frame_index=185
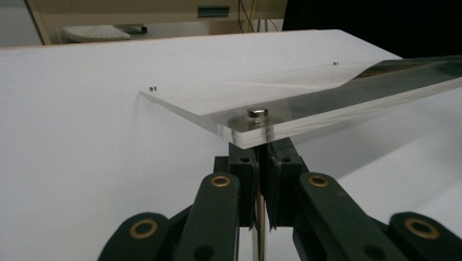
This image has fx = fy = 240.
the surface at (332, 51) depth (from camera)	19.0 inches
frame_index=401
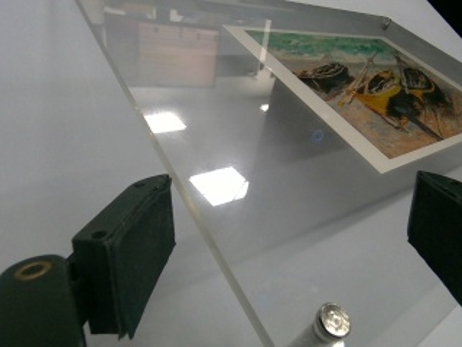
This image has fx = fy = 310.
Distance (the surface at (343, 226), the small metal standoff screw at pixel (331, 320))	4.9 inches
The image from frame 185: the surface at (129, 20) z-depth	51.8 inches
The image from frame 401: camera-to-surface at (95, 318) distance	2.6 inches
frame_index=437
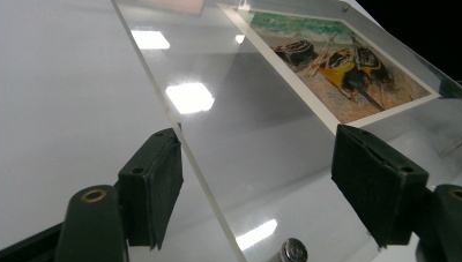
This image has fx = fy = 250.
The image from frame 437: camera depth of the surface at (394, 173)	2.7 inches
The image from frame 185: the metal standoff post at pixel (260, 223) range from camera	3.8 inches
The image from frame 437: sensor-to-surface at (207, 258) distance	5.1 inches
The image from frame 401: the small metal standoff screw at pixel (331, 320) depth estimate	2.3 inches
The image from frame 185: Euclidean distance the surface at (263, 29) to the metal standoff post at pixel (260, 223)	74.7 inches
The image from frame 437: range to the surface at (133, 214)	2.6 inches
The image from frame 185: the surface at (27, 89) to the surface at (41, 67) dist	2.1 inches
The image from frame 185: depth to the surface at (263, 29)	70.8 inches
